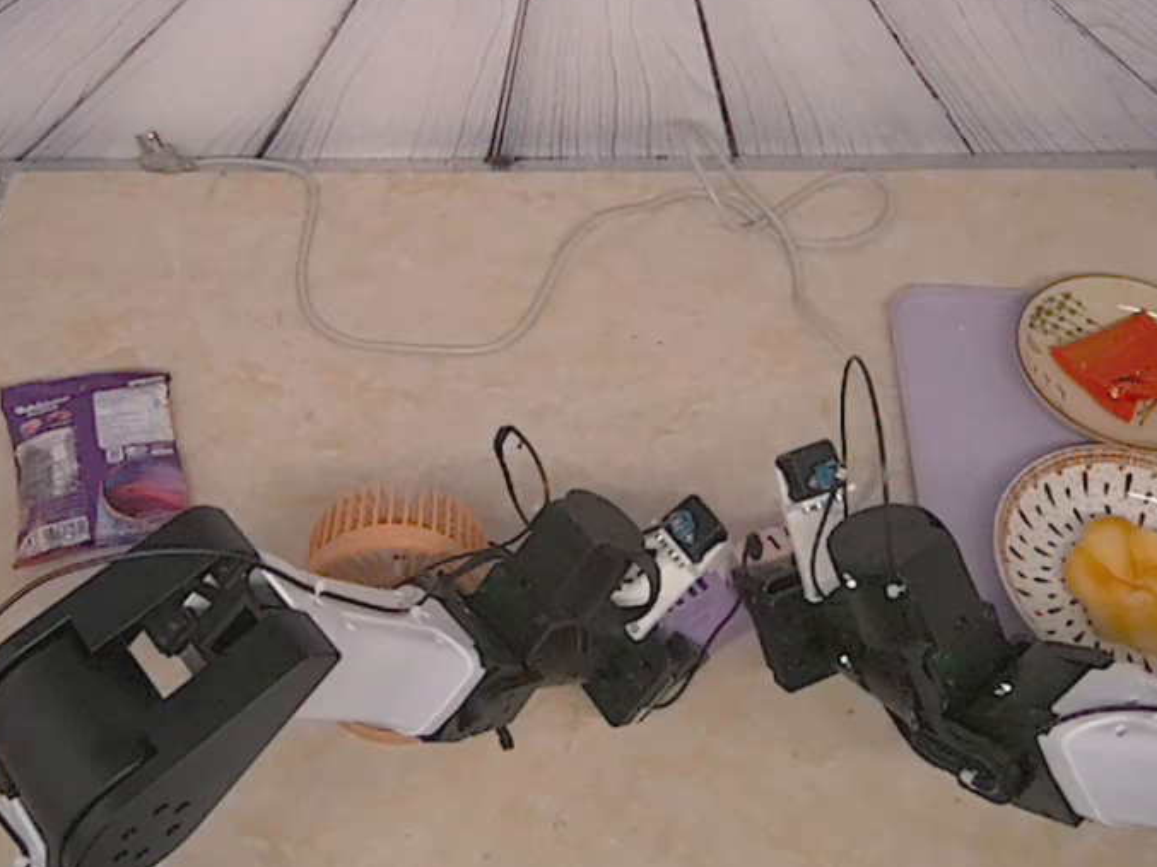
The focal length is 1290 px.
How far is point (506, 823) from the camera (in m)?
0.85
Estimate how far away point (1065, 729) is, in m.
0.61
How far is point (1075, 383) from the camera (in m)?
1.05
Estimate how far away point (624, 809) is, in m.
0.85
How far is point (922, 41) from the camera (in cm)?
116.3
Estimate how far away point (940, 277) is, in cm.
114.2
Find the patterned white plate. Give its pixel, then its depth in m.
(1070, 489), 0.983 m
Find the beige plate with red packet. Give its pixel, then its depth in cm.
(1127, 356), 106.4 cm
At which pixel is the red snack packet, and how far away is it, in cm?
(1130, 363), 105.2 cm
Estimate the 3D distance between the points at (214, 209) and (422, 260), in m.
0.21
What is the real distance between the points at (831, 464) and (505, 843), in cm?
33.2
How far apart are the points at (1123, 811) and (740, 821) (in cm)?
30.4
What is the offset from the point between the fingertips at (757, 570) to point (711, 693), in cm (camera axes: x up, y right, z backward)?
-9.0, -3.0, -1.4
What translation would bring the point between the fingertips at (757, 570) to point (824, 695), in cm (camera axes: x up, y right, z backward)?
-8.9, 4.8, -0.8
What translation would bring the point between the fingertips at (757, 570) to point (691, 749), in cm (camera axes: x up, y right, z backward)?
-11.7, -4.9, 1.9
